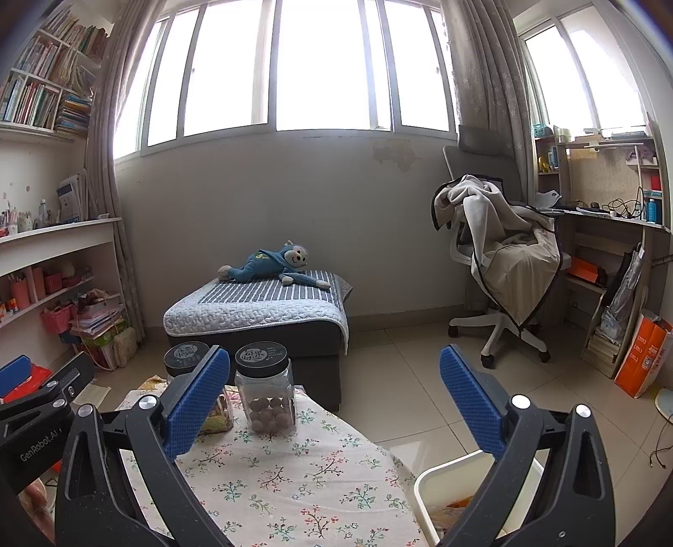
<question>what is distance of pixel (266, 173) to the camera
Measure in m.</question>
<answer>1.149 metres or so.</answer>
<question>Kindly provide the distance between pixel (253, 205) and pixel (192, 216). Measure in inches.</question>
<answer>My estimate is 12.7 inches.</answer>
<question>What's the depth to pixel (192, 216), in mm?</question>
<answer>I'd estimate 1135 millimetres.</answer>
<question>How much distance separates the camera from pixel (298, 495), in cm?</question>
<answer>Roughly 28.0 centimetres from the viewpoint.</answer>
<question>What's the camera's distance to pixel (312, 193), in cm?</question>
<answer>Close to 120.4 centimetres.</answer>
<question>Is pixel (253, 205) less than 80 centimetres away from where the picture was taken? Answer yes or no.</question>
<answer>No.</answer>
